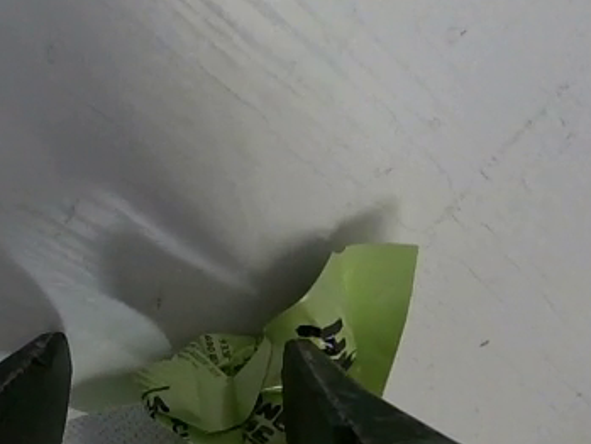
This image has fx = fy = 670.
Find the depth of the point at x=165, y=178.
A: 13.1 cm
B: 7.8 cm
A
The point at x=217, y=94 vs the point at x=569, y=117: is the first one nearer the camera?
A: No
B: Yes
B
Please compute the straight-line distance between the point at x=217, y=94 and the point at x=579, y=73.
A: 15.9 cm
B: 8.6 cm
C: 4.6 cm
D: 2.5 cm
B
